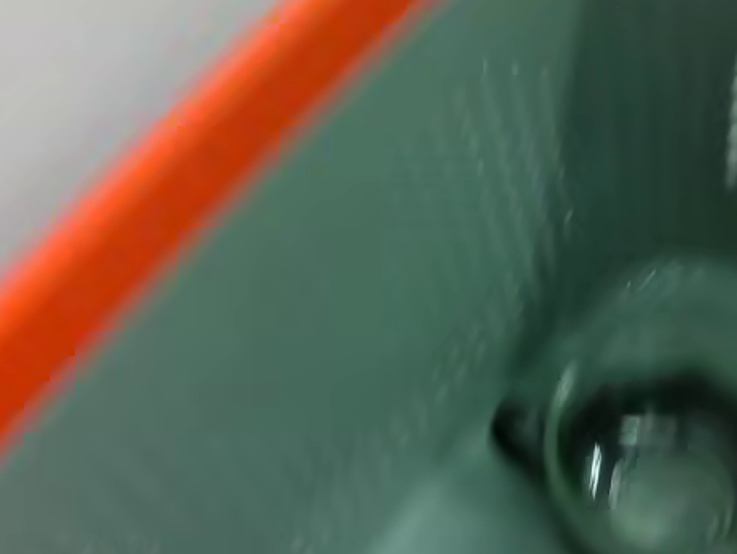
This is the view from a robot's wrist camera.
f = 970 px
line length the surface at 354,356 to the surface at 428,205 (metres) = 0.05
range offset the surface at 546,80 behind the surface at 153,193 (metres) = 0.09
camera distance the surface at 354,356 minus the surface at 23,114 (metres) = 0.07
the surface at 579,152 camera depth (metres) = 0.32
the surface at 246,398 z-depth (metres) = 0.26
